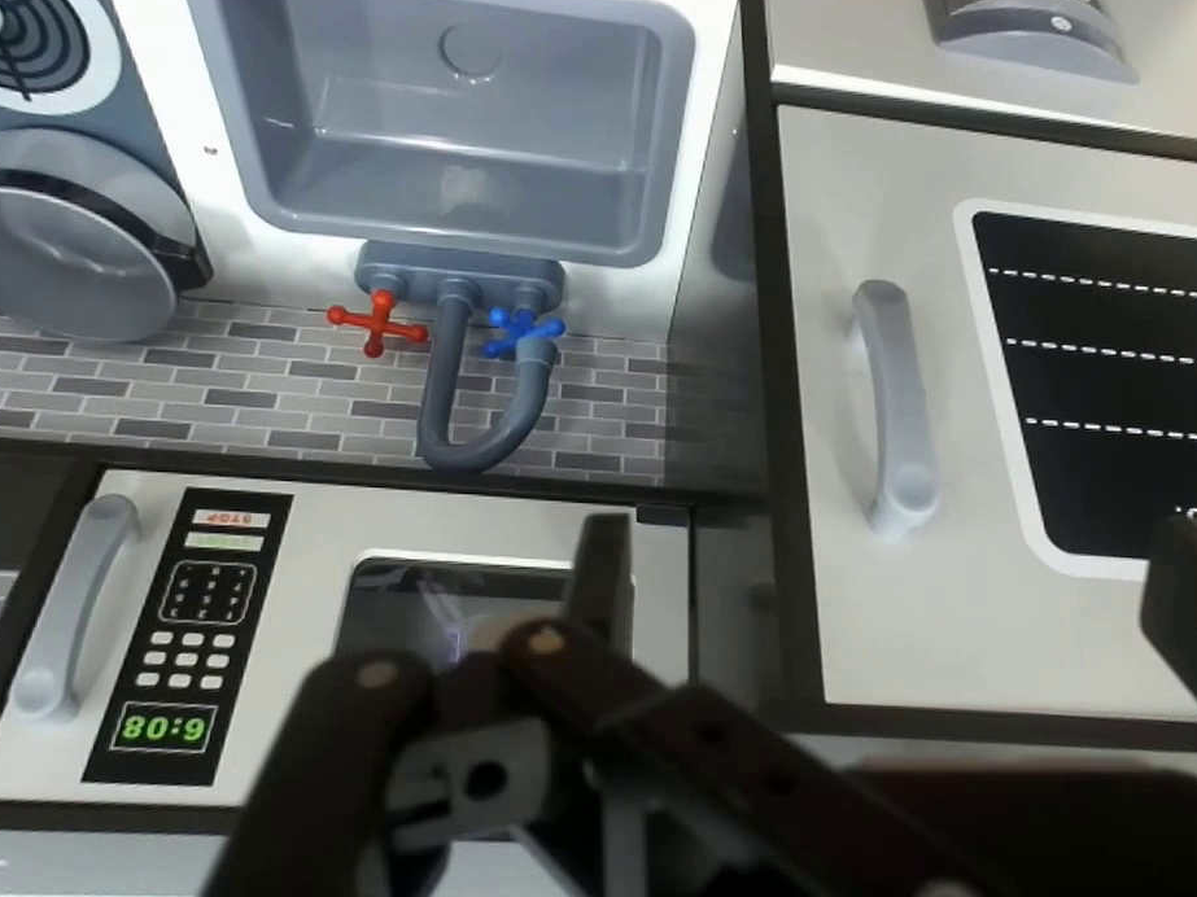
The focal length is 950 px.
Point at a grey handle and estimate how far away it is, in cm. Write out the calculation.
Pixel: (39, 694)
Edge pixels: (37, 719), (110, 494)
Size in pixels = √((110 - 37)² + (719 - 494)²) = 237 px
Real size ≈ 9.6 cm
Distance from the camera = focal length · real size / size in pixels = 950 · 9.6 / 237 = 38.5 cm
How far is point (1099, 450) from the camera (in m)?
0.35
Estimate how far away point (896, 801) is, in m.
0.08
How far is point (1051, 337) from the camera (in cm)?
37.6
